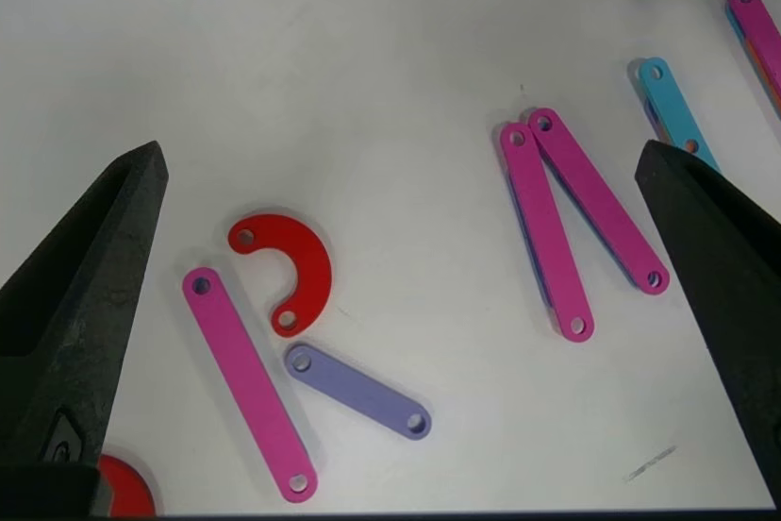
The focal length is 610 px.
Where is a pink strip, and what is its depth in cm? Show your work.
Location: (224, 331)
Endpoints: (194, 270), (307, 499)
Size in pixels = sqrt((307 - 194)^2 + (499 - 270)^2) = 255 px
Real size ≈ 13.2 cm
Depth = focal length * real size / size in pixels = 610 * 13.2 / 255 = 31.6 cm
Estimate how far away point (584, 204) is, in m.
0.355
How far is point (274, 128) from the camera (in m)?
0.345
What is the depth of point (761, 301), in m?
0.089
